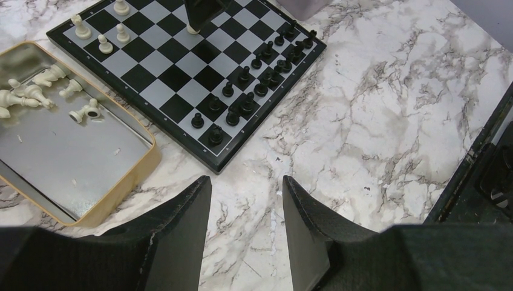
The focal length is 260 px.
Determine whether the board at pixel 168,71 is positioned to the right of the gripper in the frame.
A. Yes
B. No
B. No

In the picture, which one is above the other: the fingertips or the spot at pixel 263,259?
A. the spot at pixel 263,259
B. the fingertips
B. the fingertips

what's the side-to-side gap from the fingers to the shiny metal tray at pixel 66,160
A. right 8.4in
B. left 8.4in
B. left 8.4in

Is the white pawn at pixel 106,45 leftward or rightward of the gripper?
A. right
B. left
B. left

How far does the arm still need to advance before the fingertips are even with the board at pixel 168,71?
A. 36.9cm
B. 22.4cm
B. 22.4cm

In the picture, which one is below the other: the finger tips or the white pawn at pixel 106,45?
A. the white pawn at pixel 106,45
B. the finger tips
B. the finger tips

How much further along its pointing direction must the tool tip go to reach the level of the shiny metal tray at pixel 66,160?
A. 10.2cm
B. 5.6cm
A. 10.2cm

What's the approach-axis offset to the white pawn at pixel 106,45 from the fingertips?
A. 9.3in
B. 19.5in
A. 9.3in

